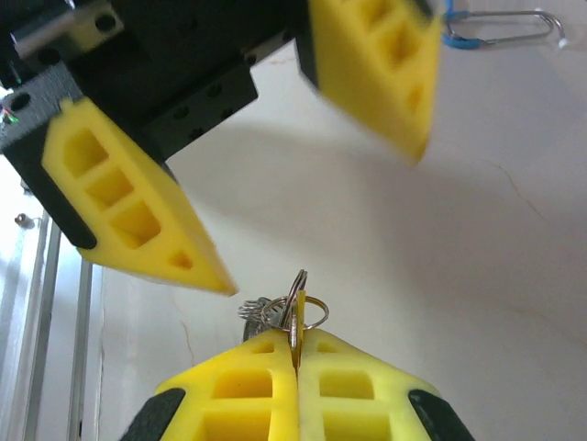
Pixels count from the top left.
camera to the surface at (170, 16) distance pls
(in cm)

11.0

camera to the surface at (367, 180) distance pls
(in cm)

37.1

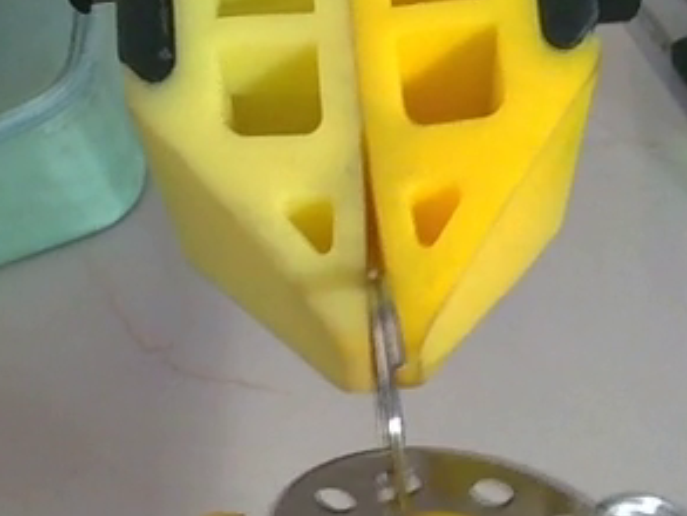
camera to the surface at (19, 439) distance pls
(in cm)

42.3

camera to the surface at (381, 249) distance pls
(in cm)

9.3

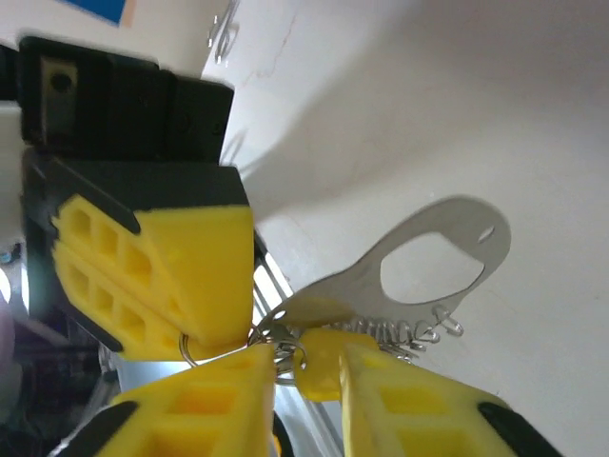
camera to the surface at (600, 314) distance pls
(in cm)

19.8

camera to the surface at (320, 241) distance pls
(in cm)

36.6

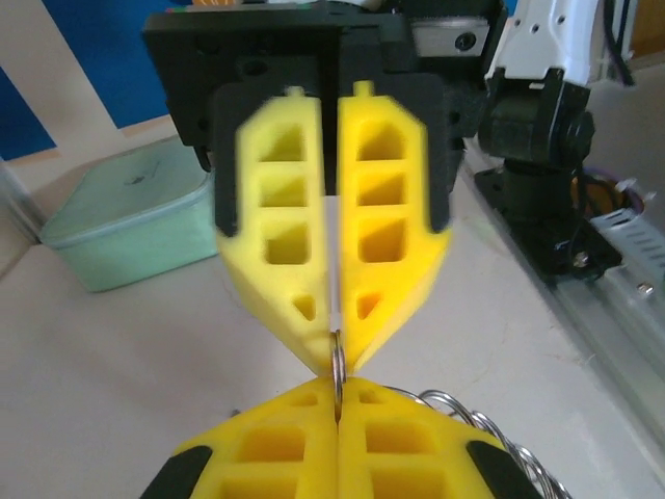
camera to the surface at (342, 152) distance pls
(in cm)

9.4

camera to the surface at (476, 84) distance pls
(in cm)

13.1

